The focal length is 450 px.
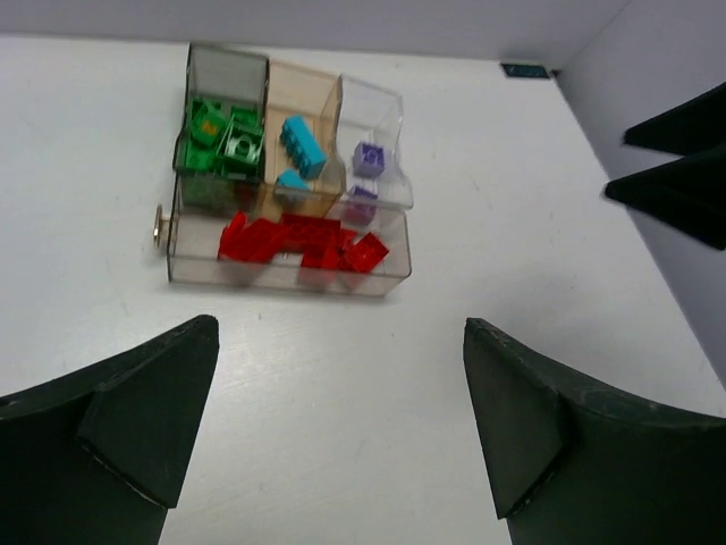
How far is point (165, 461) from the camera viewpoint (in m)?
0.11

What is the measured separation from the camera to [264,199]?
0.43 m

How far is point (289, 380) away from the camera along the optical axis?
0.42 metres

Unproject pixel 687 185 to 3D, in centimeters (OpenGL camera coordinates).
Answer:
(20.9, 5.7, -27.5)

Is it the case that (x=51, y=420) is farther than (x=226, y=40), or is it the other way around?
(x=226, y=40)

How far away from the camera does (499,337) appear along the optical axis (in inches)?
4.72

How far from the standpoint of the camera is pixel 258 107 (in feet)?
1.65

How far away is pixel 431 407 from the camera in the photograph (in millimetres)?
459

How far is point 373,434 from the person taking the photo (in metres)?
0.43

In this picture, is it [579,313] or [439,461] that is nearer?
[439,461]

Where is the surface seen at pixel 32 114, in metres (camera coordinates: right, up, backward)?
(-0.315, 0.159, -0.430)

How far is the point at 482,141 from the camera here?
2.116 feet

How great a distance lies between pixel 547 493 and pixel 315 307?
1.247 ft

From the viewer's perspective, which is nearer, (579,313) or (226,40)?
(226,40)

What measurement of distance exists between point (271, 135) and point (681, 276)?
652mm

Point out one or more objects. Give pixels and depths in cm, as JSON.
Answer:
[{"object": "cyan legos", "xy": [301, 145], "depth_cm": 48.6}, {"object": "red legos", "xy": [301, 241], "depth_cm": 45.5}, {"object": "green legos", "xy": [221, 136], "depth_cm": 45.2}, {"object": "small tan knob", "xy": [162, 225], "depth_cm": 40.2}]

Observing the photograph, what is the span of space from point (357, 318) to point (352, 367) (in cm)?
5.2

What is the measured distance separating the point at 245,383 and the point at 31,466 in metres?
0.35
